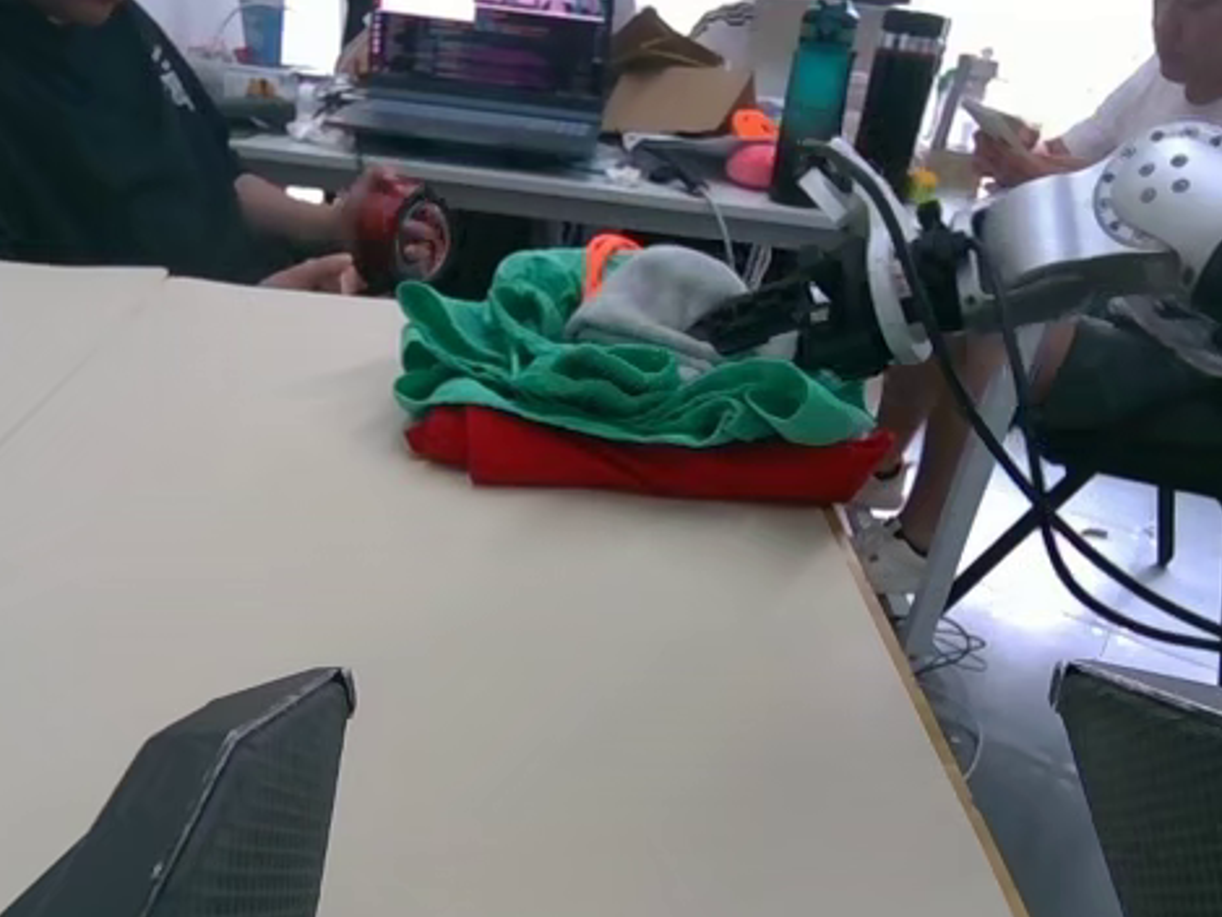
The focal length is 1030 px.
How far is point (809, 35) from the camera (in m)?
1.187
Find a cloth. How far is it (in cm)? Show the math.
Position in the image: (483, 444)
Edge pixels: (409, 441), (872, 471)
Apparent size = √((872 − 409)² + (471 − 441)²) = 464 px
Physical size ≈ 22.1 cm
Distance from the camera = focal length × physical size ÷ apparent size = 1030 × 22.1 ÷ 464 = 49.1 cm
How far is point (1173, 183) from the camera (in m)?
0.387
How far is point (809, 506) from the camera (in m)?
0.490
